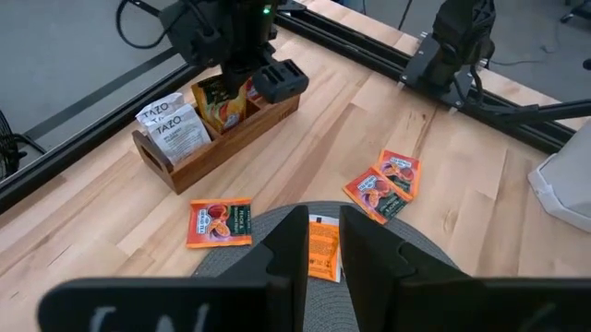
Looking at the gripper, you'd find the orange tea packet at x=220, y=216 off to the left in this shot.
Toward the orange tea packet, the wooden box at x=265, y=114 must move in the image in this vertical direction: down.
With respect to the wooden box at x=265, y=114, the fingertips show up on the right side of the frame.
